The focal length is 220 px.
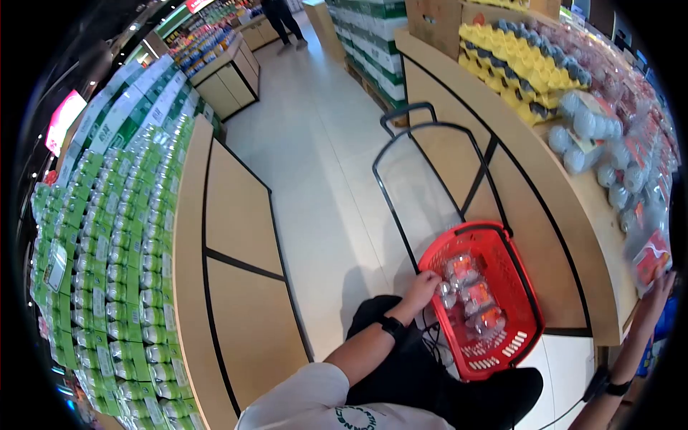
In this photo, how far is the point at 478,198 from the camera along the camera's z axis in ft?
2.269

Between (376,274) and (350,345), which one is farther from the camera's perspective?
(376,274)

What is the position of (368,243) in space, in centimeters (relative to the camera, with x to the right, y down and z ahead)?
(7.9, 9.7, 100.6)

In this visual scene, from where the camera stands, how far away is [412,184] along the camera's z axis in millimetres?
1121

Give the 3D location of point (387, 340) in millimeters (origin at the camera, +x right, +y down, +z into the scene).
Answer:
(78, 255, 425)

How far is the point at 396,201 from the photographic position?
1.123 meters

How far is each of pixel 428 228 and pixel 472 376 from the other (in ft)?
2.241

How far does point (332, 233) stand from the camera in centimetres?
105.7

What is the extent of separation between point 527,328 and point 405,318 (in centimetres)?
45.0

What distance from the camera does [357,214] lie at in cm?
106.0

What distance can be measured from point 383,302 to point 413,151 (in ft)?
2.853

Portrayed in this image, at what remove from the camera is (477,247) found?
0.719 meters

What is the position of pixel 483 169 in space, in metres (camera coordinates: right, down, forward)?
(0.406, -0.164, 0.574)

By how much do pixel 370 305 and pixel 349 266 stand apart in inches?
15.54

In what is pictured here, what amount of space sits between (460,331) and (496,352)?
0.722ft

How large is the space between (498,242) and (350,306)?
0.659m

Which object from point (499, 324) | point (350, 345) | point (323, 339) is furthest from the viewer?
point (323, 339)

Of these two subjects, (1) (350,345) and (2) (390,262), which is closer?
(1) (350,345)

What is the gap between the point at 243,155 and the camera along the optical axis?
149.8 centimetres

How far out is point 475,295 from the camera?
65.5 cm

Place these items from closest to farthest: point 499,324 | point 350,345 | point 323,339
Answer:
point 350,345 → point 499,324 → point 323,339

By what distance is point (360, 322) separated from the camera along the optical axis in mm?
580
